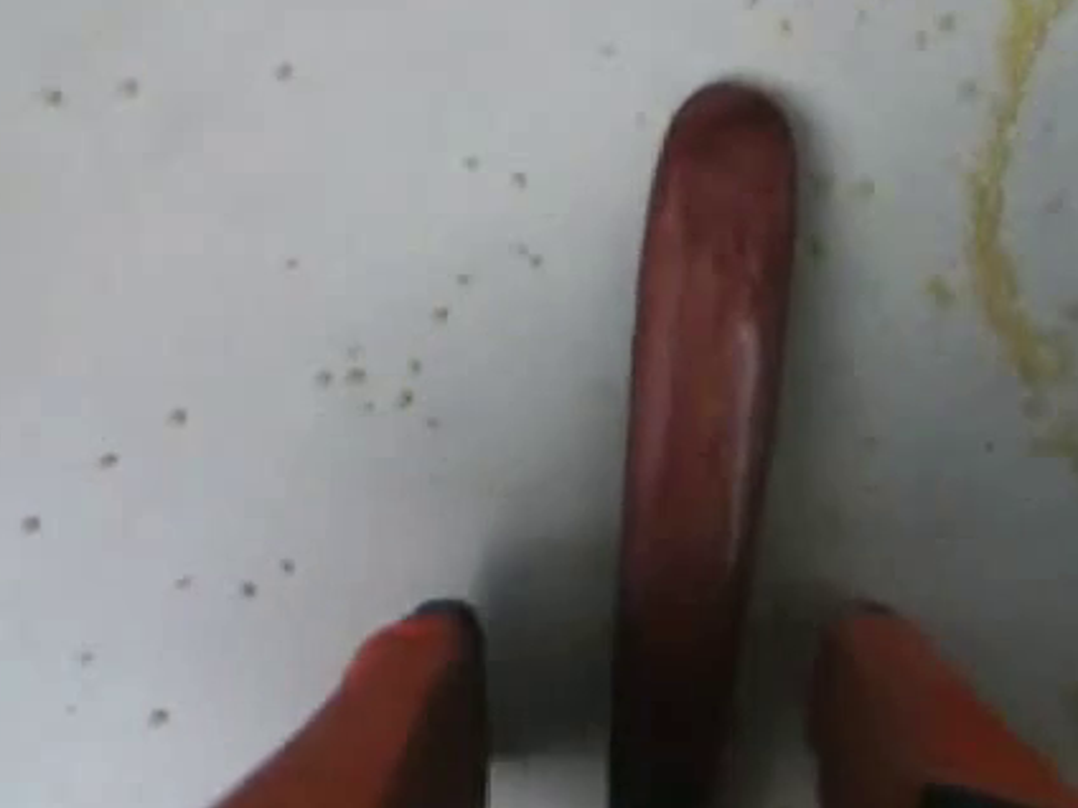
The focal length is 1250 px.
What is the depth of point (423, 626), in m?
0.11
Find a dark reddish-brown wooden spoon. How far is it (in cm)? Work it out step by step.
Pixel: (715, 265)
Edge pixels: (621, 550), (748, 564)
Size in the image = √((748 - 621)² + (564 - 550)²) = 128 px
Physical size ≈ 1.2 cm
Depth = focal length · physical size / size in the image = 1250 · 1.2 / 128 = 11.7 cm
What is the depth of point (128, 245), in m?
0.12
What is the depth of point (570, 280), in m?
0.12
